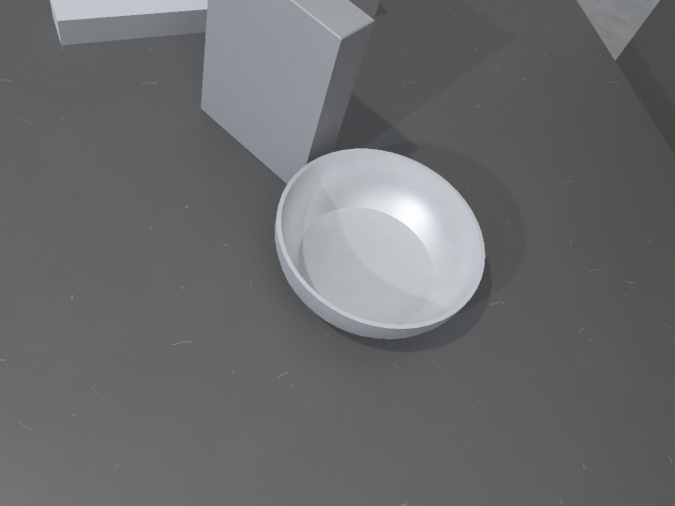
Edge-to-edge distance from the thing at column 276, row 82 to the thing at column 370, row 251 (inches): 0.3in
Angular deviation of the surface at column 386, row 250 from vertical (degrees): 90°
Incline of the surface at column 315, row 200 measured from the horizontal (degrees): 52°
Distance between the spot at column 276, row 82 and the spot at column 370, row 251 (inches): 5.1in
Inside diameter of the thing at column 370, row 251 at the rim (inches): 5.2in
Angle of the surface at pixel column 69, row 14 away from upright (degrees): 90°
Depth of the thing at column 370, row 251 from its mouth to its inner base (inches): 1.6in
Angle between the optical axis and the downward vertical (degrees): 35°
